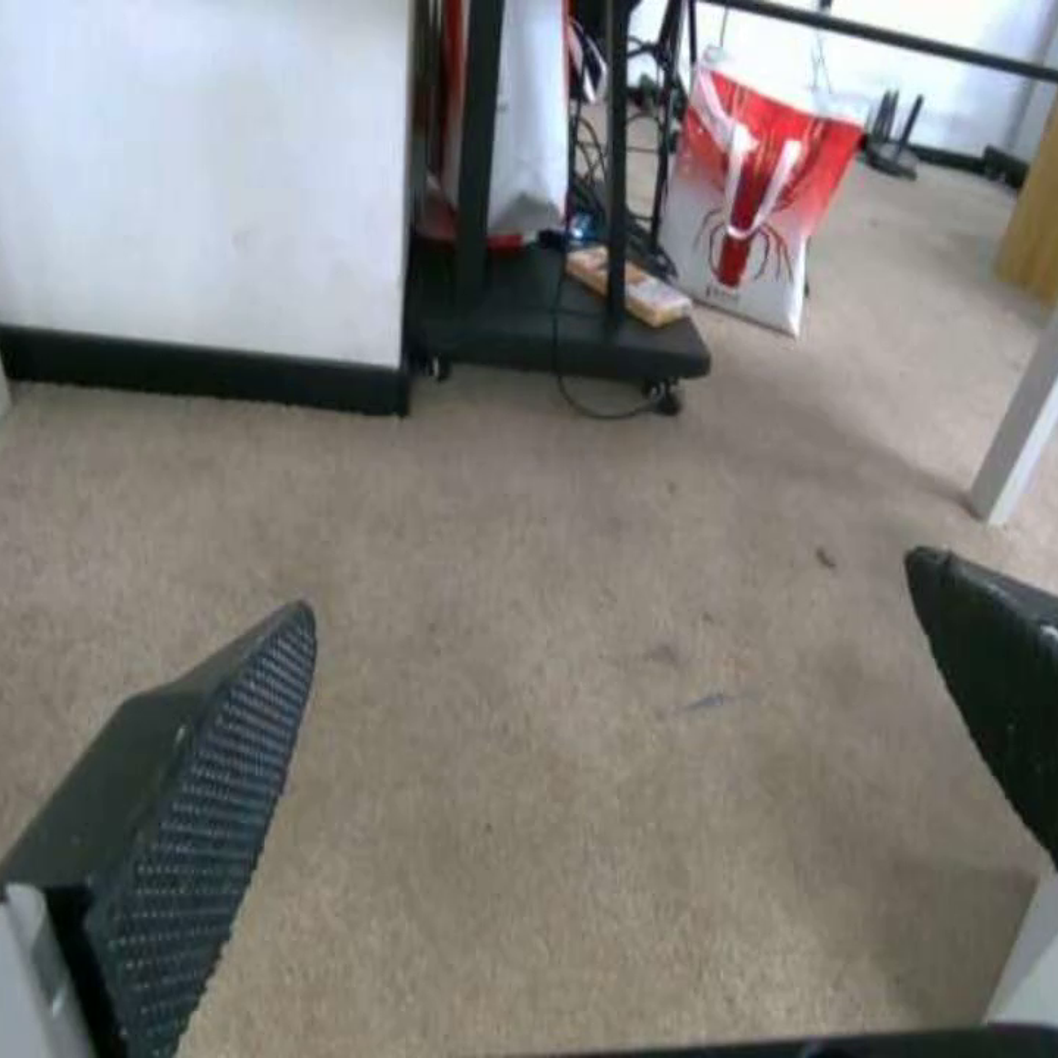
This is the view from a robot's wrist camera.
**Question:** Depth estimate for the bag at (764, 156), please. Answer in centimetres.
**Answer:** 116.6 cm

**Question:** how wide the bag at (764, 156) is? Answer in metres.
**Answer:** 0.259 m

